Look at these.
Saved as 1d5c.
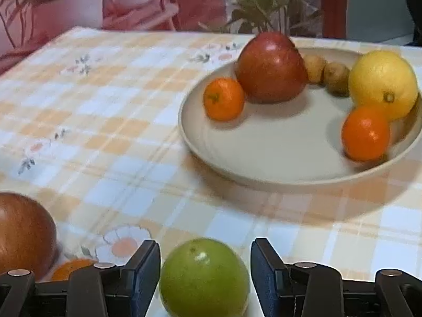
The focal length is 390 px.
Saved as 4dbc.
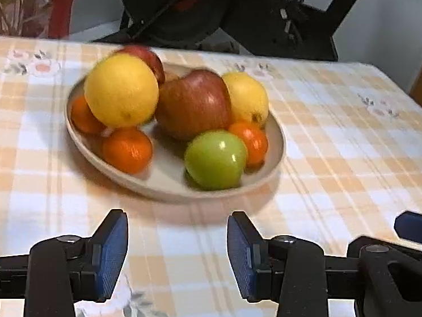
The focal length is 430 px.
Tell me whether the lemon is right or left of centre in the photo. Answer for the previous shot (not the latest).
right
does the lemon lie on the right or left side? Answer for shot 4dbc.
left
